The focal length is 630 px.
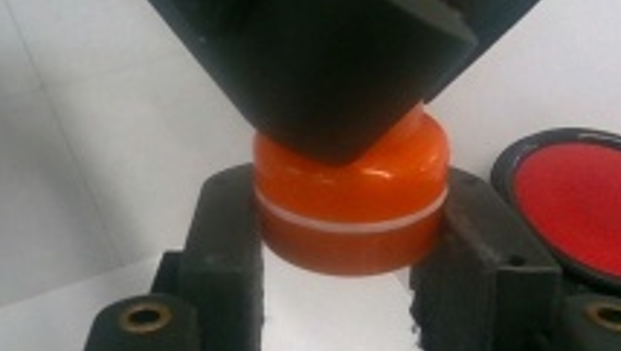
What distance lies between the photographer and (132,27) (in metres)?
0.260

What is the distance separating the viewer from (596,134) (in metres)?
0.209

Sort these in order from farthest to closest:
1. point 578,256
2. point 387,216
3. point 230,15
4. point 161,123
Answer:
point 161,123 > point 578,256 > point 387,216 > point 230,15

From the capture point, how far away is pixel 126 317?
69 mm

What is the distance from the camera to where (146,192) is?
0.645 feet

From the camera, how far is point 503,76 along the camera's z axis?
25.3 cm

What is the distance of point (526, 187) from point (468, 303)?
122mm

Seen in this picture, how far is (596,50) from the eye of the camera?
0.270 meters

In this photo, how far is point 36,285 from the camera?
169 mm

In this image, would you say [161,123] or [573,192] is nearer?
[573,192]

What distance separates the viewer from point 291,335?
0.164 m

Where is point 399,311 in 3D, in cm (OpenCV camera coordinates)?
(2.4, 3.7, 17.2)

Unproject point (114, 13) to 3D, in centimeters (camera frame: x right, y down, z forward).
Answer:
(-8.4, -7.0, 26.8)

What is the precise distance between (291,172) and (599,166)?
15.1 cm

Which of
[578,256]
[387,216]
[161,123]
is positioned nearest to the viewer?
[387,216]

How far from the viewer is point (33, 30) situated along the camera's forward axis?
25.5 cm

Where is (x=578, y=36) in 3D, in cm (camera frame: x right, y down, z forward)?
(11.6, -6.0, 27.8)

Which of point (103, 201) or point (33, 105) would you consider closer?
point (103, 201)

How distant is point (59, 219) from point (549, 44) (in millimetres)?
208

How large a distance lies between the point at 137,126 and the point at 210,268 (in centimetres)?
15.8

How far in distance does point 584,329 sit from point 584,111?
0.189 meters
